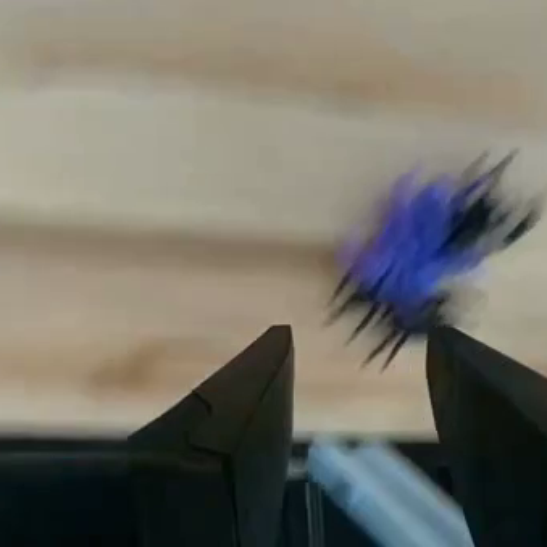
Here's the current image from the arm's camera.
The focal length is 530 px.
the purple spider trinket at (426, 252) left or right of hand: right
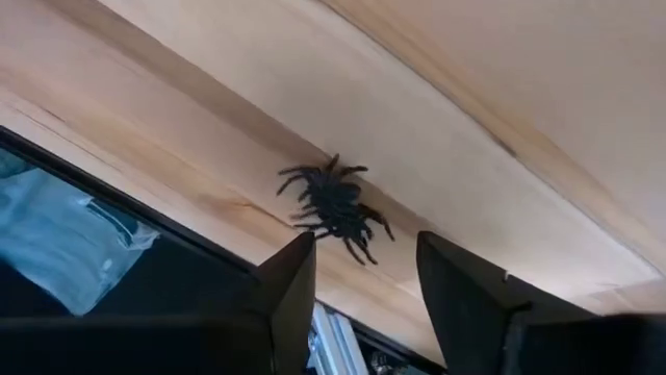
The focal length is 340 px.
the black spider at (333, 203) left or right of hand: left
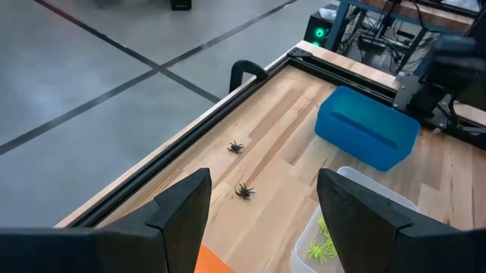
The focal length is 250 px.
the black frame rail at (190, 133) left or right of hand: left
